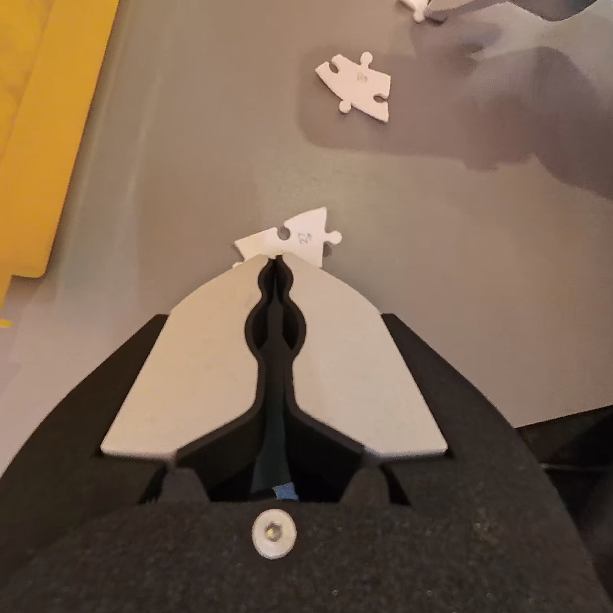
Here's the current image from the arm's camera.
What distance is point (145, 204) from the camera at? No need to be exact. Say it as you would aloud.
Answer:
Fourteen centimetres.
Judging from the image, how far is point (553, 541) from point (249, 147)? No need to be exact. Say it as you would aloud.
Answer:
Fifteen centimetres.
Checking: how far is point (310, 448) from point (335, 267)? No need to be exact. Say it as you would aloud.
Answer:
Nine centimetres.
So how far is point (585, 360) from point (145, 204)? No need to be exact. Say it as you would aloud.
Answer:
Twenty-one centimetres.
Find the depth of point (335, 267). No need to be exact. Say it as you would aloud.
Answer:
Fifteen centimetres.
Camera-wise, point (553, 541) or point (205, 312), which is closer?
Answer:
Point (553, 541).
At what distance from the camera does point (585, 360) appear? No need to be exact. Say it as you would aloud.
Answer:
Eighteen centimetres.
